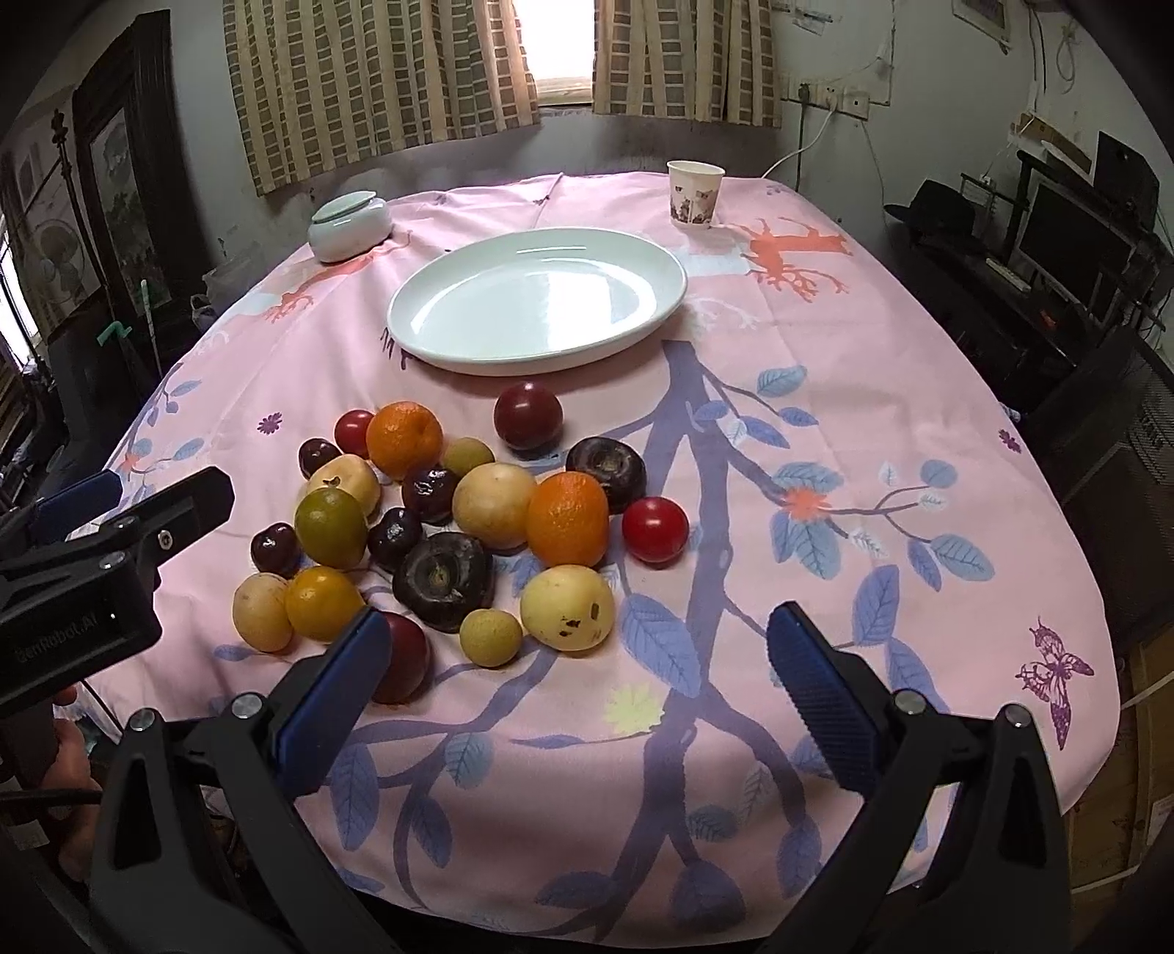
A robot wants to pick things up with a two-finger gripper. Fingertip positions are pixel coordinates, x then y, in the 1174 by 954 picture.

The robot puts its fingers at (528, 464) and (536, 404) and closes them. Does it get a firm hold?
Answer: Yes

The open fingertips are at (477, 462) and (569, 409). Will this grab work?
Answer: No

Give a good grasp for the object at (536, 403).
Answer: [[486, 434], [580, 426]]

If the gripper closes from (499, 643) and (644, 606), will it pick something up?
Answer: No

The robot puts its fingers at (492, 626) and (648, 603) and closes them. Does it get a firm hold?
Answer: No

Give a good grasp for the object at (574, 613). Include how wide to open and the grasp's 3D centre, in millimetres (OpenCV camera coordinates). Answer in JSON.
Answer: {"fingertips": [[566, 674], [571, 563]], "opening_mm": 53, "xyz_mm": [-5, 59, 190]}

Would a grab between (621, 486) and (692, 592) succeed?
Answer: No

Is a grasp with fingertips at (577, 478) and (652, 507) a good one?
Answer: No

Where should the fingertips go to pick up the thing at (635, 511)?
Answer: [[599, 537], [708, 542]]

